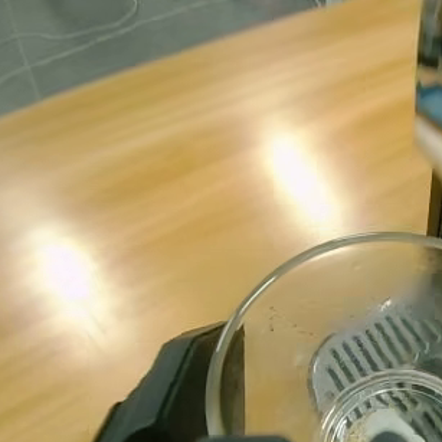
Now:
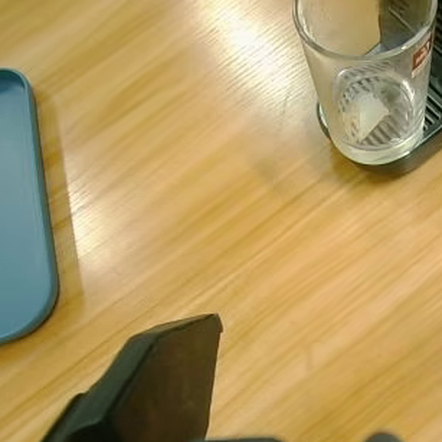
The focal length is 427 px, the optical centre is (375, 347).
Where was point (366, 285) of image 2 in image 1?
out of view
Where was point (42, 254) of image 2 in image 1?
out of view
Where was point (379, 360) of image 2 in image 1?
out of view
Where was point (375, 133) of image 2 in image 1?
out of view
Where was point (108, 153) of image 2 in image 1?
out of view
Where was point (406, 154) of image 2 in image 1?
out of view
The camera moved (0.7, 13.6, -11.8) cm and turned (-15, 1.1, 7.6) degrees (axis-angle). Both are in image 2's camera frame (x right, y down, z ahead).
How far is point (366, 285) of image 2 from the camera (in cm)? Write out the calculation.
Match in image 1: out of view, so can't triangulate
Depth by eye ≈ 29.3 cm
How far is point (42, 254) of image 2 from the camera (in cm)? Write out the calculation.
Match in image 1: out of view, so can't triangulate
Depth by eye ≈ 30.9 cm
